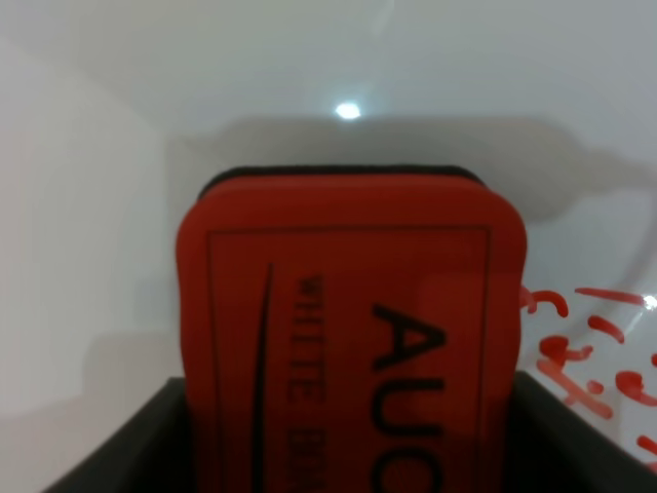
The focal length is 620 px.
Tell me the distance between the camera and the point at column 270, row 292. Give it in meters. Round it. Digits only. 0.09
Say the depth of the eraser at column 349, row 340. Give it in meters. Round it. Digits only. 0.09
Let me know the depth of the point at column 450, row 304. Give it in meters. Round it. Digits only. 0.09
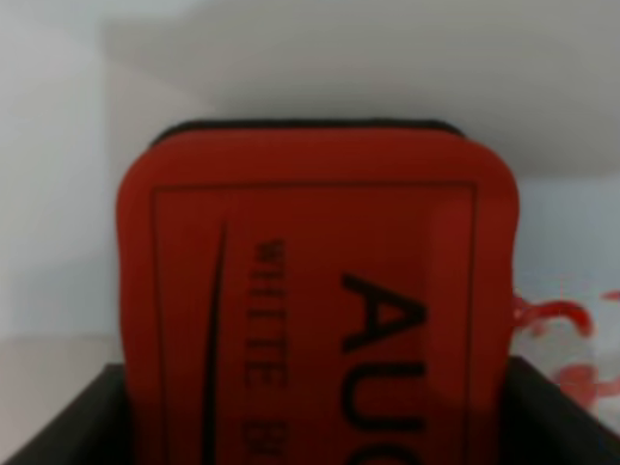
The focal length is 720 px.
Tell me the distance between the camera and the point at column 143, row 439. Give it in meters. Round it. Digits only. 0.09
Say the depth of the point at column 499, row 196. Give it in meters. Round it. Digits only. 0.09
Let me know the depth of the point at column 597, row 398. Give it in meters. Round it. Digits only. 0.13
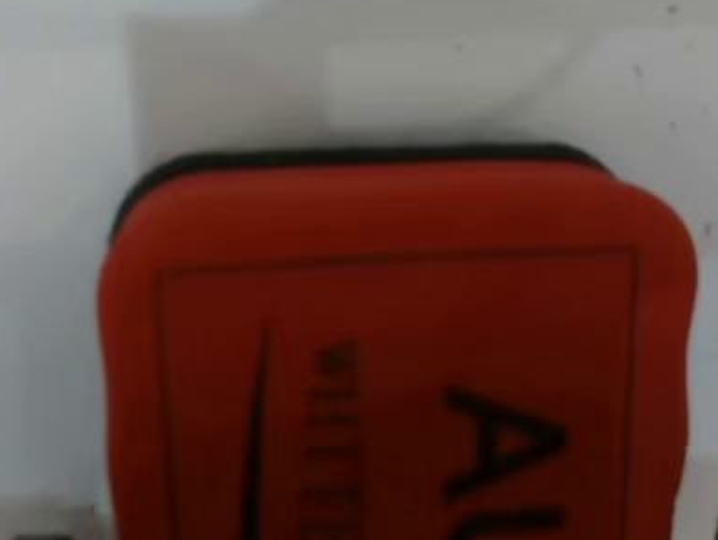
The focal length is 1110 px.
Tell me the distance between the camera and the point at column 348, row 426. Give it in meters. Round it. Digits only. 0.11
Say the depth of the eraser at column 396, row 446. Give it in meters. Round it. Digits only. 0.12
Let me know the depth of the point at column 52, row 63. Give it in meters. Round it. Digits only. 0.12
